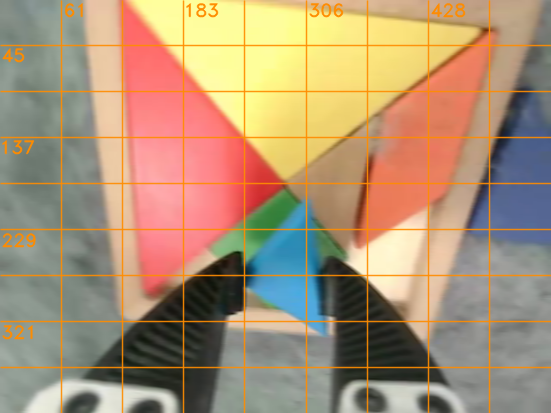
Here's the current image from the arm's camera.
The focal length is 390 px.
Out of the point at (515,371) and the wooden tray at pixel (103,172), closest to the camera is the wooden tray at pixel (103,172).
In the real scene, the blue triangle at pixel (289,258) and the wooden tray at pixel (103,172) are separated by 66 mm, point to point.
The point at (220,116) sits 117 mm from the camera.
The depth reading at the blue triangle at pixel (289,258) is 119 mm.
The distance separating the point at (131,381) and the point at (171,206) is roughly 64 mm.
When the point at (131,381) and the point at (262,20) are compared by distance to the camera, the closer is the point at (131,381).
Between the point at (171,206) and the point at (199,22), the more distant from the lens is the point at (171,206).
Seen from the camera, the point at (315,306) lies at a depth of 123 mm.
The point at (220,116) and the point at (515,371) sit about 164 mm from each other.
